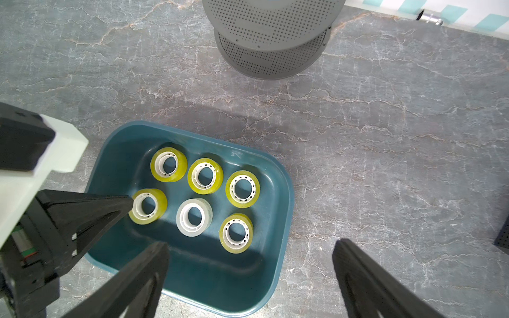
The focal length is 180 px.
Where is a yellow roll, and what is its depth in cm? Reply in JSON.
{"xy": [236, 246], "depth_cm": 23.7}
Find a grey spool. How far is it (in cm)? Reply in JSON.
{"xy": [262, 24], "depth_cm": 23.1}
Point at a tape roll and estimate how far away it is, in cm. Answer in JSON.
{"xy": [140, 217], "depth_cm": 25.1}
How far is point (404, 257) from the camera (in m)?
0.232
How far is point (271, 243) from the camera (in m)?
0.233
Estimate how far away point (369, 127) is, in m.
0.263
